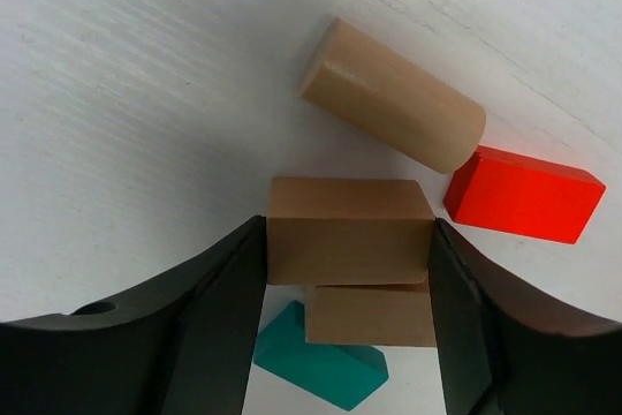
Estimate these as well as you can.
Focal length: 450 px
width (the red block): 27 millimeters
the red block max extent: 52 millimeters
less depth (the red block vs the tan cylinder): The tan cylinder
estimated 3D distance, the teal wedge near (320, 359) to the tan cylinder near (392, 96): 107 millimeters
